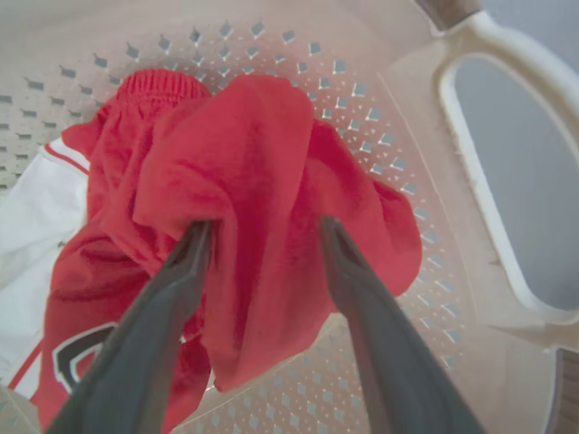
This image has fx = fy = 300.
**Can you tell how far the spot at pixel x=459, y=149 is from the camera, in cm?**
12.6 centimeters

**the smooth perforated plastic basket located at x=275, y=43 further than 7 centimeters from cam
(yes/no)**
yes

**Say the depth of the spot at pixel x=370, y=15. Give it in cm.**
11.6 centimeters

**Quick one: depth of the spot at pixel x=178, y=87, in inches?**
5.1 inches

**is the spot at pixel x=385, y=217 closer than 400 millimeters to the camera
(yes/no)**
yes

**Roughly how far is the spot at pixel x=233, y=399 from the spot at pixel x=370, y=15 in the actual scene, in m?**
0.256 meters

